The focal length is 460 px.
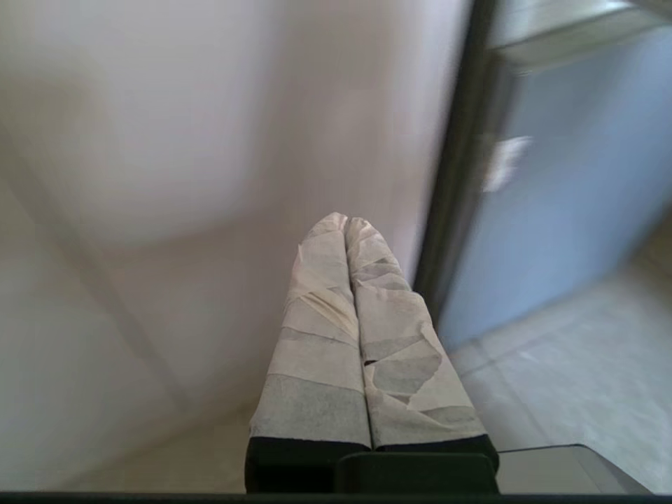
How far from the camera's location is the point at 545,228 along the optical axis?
887 millimetres

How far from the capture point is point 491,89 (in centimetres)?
62.2

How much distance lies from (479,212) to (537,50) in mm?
246

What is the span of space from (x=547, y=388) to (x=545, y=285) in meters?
0.245

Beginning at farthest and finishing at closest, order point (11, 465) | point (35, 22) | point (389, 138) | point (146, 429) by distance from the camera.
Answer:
point (146, 429) > point (11, 465) > point (389, 138) > point (35, 22)

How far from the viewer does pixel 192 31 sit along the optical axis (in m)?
0.421

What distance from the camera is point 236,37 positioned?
445mm

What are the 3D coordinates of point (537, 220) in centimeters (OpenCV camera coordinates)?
(35.4, -5.7, 84.6)

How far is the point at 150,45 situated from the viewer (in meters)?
0.412

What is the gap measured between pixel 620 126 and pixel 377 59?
1.415 ft

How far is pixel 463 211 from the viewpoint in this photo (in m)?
0.777

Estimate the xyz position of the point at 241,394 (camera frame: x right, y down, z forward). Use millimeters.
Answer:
(-217, 323, 1034)

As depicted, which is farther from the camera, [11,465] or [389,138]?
[11,465]

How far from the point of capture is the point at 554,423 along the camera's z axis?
42.71 inches

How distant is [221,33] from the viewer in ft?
1.429

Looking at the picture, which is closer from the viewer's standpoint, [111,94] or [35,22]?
[35,22]

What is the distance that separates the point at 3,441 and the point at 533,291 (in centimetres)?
112.4

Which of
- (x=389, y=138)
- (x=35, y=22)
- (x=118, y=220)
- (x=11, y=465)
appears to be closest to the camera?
(x=35, y=22)

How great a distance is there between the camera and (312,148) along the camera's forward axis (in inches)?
23.49

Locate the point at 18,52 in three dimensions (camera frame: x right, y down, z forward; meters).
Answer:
(-0.266, -0.167, 0.368)

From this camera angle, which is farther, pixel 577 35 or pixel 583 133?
pixel 583 133

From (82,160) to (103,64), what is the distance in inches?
4.28

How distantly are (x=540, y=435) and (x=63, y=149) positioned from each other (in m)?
1.091
